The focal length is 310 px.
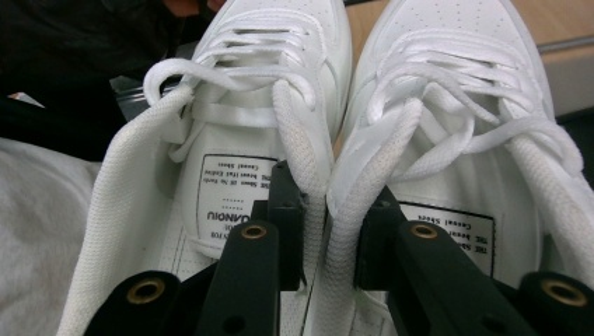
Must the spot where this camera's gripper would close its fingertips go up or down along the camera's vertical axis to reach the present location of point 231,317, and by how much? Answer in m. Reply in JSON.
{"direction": "down", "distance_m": 0.018}

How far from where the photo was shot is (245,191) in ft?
0.461

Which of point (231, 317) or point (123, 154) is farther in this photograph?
point (123, 154)

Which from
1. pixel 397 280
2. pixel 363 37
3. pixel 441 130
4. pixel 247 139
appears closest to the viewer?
pixel 397 280

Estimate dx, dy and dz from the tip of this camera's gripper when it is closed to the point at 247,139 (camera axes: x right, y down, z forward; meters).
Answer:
(-0.033, -0.020, 0.037)

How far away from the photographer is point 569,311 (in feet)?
0.171

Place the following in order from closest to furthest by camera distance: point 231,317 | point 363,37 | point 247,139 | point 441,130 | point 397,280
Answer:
1. point 231,317
2. point 397,280
3. point 441,130
4. point 247,139
5. point 363,37

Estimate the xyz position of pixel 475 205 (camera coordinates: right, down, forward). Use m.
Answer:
(0.073, 0.015, 0.123)

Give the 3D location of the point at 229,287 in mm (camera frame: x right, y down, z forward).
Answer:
(-12, 22, 55)

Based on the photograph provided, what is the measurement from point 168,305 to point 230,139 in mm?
105

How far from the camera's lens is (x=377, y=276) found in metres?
0.081

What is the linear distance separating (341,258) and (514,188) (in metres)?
0.074

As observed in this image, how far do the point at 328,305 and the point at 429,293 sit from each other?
41mm

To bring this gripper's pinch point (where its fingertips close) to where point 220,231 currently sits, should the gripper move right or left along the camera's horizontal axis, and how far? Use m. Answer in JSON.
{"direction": "left", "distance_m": 0.043}

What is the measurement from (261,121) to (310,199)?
0.064 m

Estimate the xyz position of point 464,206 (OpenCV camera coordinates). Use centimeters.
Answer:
(6.9, 1.6, 12.5)

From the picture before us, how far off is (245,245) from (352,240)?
32 mm

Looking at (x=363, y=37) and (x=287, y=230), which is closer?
(x=287, y=230)

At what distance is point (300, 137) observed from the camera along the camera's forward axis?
0.097 m

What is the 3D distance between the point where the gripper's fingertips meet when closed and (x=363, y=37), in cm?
36.7

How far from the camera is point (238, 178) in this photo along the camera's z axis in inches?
5.62

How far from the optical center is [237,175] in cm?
14.4

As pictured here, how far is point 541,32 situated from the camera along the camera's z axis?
0.364 metres

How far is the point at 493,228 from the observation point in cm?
11.8

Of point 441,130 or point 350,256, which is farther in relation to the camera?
point 441,130

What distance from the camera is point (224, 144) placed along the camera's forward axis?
0.494ft
